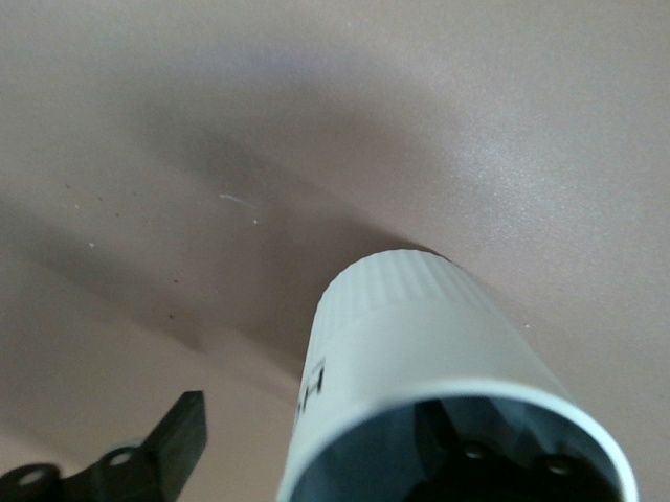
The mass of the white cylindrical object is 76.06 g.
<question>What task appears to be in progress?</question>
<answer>The gripper appears to be grasping or handling a white, hollow, cup-like object.</answer>
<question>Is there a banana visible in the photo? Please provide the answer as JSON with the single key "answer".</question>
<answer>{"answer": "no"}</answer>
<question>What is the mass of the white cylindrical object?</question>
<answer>76.06 g</answer>
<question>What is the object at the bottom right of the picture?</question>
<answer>It is a white, hollow, cup-like cylinder with a ribbed band near its far end.</answer>
<question>What depth does the camera see the cup at [440, 387] at? [cm]</question>
<answer>9.3cm</answer>
